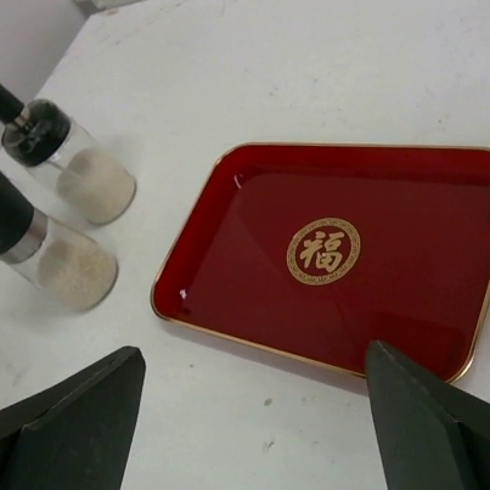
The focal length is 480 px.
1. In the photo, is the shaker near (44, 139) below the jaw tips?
no
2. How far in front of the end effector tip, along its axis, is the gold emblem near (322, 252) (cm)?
16.1cm
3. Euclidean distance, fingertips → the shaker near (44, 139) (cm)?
33.7cm
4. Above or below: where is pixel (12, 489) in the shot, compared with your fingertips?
below
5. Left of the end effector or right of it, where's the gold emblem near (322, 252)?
right
